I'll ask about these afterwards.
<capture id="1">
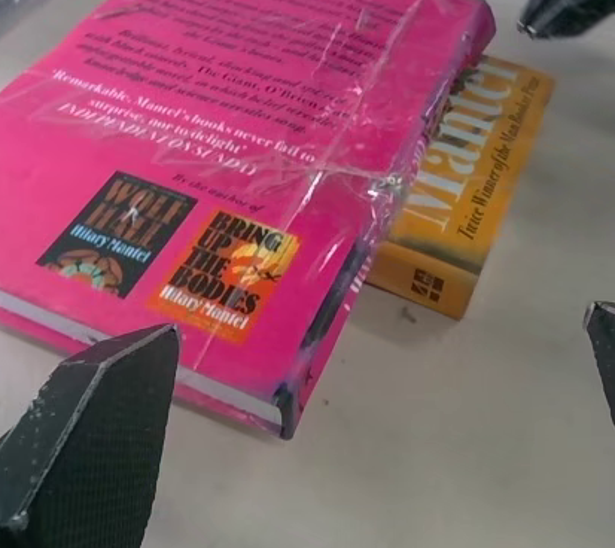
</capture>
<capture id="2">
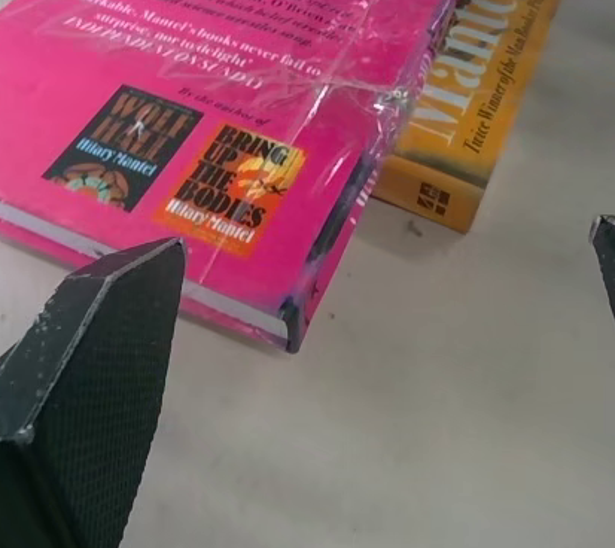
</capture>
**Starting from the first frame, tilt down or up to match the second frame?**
Down

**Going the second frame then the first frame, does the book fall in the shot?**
Yes

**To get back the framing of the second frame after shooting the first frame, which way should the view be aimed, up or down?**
Down

